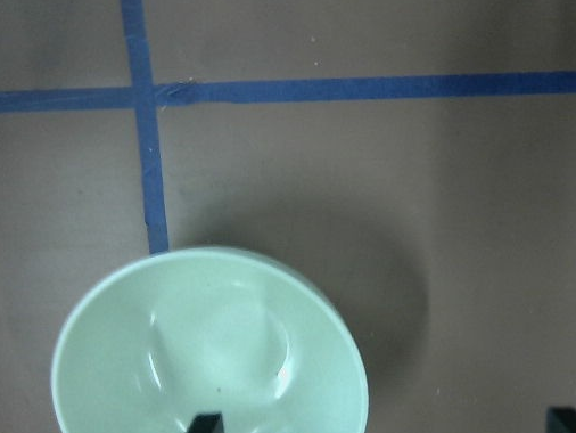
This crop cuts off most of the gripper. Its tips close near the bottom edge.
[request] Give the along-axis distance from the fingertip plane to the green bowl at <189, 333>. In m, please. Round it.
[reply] about 0.11 metres
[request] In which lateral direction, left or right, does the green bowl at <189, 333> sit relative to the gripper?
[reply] left
